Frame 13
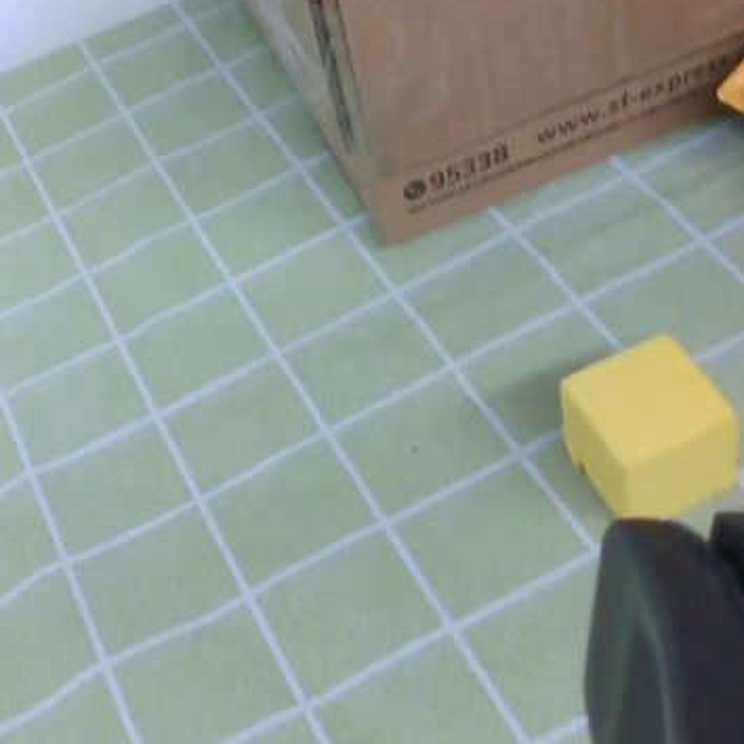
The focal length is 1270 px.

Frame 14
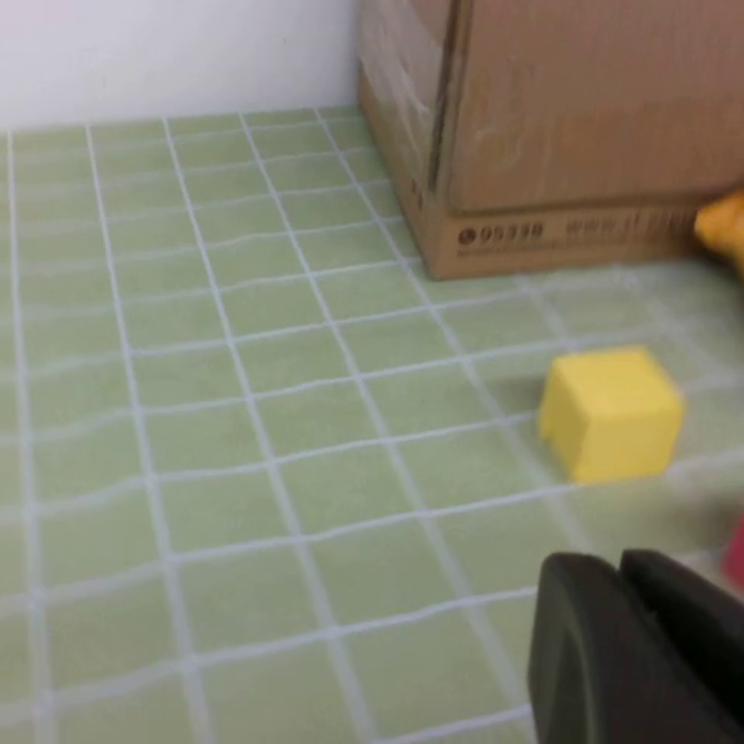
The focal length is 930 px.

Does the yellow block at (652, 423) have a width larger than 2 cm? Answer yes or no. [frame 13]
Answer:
Yes
